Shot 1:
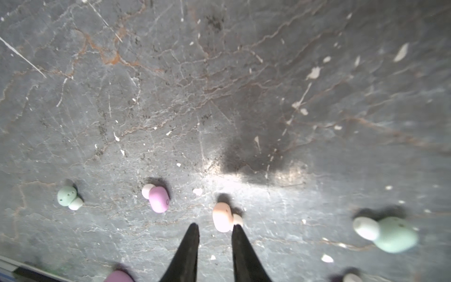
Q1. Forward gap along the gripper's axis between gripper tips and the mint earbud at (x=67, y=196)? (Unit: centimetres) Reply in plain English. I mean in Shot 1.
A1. The along-axis distance from the fingertips to the mint earbud at (x=67, y=196) works out to 6.6 cm.

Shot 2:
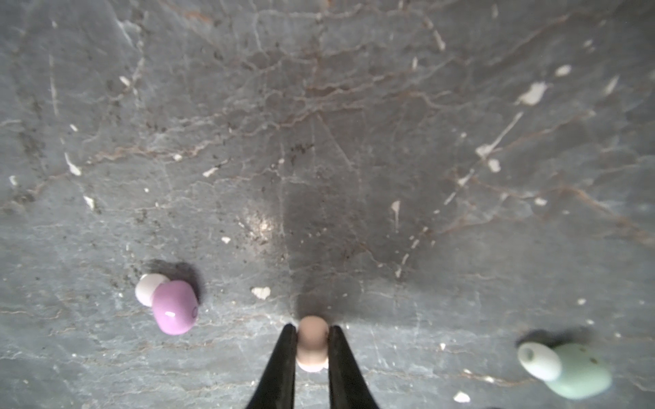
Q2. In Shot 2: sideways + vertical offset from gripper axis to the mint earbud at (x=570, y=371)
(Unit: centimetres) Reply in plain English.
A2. Along its own axes, the gripper should go toward the mint earbud at (x=570, y=371) by 10.1 cm right and 0.6 cm down.

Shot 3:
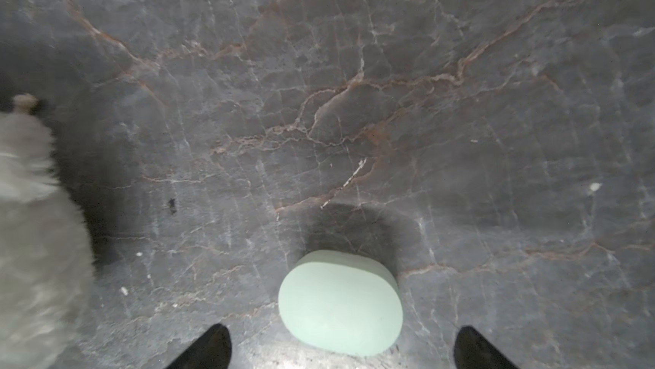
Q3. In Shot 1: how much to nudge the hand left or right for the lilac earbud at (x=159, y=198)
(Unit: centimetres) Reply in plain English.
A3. For the fingers to line up with the lilac earbud at (x=159, y=198), the hand should shift 4.6 cm left.

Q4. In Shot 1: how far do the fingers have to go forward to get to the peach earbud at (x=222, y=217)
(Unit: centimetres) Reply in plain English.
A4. The axial distance from the jaws to the peach earbud at (x=222, y=217) is 2.3 cm.

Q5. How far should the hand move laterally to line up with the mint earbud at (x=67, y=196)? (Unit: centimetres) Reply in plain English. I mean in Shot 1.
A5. Measured sideways from the fingers, the position of the mint earbud at (x=67, y=196) is 15.7 cm left.

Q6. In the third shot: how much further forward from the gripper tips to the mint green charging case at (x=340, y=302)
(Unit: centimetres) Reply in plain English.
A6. The remaining forward travel before the fingers are even with the mint green charging case at (x=340, y=302) is 2.2 cm.

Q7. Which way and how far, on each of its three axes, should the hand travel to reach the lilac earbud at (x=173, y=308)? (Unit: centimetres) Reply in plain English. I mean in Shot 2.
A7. My fingers reach the lilac earbud at (x=173, y=308) once I move 5.4 cm left, 1.2 cm up and 0.3 cm forward.

